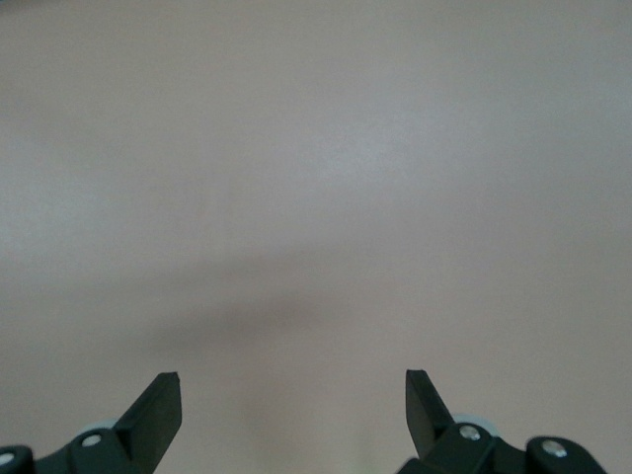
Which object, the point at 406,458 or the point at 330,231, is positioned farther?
the point at 406,458

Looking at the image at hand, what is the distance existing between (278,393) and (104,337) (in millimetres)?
320

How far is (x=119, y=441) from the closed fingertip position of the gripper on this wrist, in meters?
0.071

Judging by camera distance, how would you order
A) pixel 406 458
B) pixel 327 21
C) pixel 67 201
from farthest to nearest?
pixel 406 458
pixel 67 201
pixel 327 21

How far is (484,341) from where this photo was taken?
657mm

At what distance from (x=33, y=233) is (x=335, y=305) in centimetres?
52.5

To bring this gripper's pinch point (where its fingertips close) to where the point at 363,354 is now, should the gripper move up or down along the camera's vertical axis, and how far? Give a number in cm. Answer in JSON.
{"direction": "down", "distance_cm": 14.0}

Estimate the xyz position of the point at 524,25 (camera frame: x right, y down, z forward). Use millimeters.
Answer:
(323, -334, 592)

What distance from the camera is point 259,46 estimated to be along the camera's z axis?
0.599m

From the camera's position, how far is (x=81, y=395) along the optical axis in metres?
0.673

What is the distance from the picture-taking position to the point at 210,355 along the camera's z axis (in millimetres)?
663

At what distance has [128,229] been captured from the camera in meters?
0.638

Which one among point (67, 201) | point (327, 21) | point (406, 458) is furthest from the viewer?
point (406, 458)

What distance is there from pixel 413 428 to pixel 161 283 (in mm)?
595

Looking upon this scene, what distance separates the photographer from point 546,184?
623 millimetres

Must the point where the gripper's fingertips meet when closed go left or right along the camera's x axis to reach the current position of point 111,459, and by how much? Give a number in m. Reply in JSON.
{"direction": "left", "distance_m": 0.043}

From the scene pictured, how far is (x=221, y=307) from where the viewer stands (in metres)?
0.653

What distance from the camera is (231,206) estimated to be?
63.3 centimetres

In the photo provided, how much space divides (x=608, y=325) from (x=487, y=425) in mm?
271

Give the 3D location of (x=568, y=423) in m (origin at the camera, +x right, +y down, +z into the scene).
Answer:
(0.446, 0.330, 0.676)

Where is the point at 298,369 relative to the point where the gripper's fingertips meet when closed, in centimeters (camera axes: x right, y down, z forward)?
(-2.4, 16.9, 50.2)

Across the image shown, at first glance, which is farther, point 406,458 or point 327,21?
point 406,458

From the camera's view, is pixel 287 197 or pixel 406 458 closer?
pixel 287 197

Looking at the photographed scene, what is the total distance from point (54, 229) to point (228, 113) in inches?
13.95

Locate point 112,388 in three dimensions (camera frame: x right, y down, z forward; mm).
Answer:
(-366, 266, 671)

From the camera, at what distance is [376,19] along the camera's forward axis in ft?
1.942

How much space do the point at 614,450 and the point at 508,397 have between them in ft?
0.723
